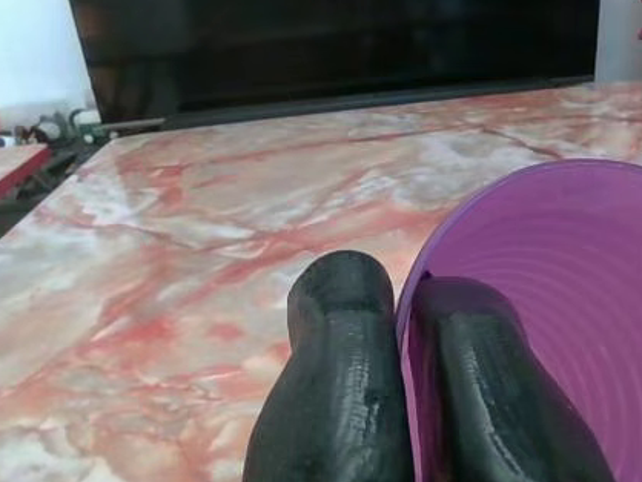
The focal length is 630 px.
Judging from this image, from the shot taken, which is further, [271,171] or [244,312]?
[271,171]

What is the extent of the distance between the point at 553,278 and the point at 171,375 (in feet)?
0.94

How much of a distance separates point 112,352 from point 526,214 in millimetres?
338

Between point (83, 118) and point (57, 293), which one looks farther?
point (83, 118)

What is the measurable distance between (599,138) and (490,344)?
0.65 metres

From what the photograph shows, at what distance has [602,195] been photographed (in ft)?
0.37

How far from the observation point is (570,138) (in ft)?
2.15

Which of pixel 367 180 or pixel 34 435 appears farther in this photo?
pixel 367 180

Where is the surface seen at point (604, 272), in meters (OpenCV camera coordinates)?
(0.058, 0.006, 0.125)

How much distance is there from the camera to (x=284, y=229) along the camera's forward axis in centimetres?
53.3

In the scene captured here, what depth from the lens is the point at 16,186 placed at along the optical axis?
832 millimetres

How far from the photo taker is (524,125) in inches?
28.35

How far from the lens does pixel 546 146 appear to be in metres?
0.64

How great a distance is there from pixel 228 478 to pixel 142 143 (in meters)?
0.65

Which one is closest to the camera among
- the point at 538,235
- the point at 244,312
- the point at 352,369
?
the point at 352,369

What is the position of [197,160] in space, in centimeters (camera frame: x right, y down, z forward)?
(-15.2, -9.9, 75.8)

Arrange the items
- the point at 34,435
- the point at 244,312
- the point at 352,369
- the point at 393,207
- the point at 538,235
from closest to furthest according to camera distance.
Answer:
the point at 352,369
the point at 538,235
the point at 34,435
the point at 244,312
the point at 393,207

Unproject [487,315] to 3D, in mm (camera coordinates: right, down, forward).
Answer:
(21, 9, 78)

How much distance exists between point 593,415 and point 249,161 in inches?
24.35

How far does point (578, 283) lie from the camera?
0.13 metres

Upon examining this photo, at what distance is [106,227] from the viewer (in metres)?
0.59

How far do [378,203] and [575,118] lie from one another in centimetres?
31.3

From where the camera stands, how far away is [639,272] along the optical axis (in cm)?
12.2
